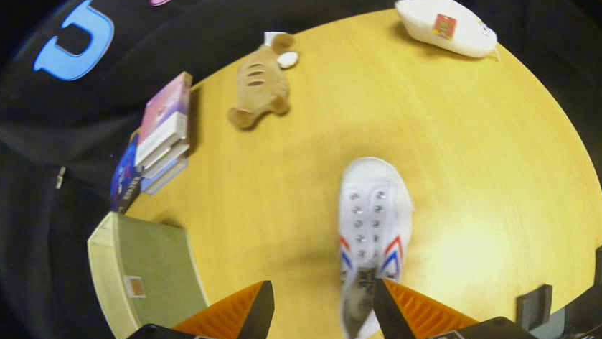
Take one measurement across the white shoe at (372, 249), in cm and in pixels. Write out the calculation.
Physical size ≈ 7.2 cm
Edges: (340, 249), (406, 249)
Apparent size = 406 - 340 = 66 px
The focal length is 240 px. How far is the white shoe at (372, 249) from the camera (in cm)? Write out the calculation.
Depth = focal length * physical size / apparent size = 240 * 7.2 / 66 = 26.2 cm
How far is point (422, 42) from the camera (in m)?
0.34
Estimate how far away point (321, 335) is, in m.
0.28
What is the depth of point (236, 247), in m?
0.37
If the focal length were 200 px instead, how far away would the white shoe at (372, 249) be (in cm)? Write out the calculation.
Depth = focal length * physical size / apparent size = 200 * 7.2 / 66 = 21.8 cm
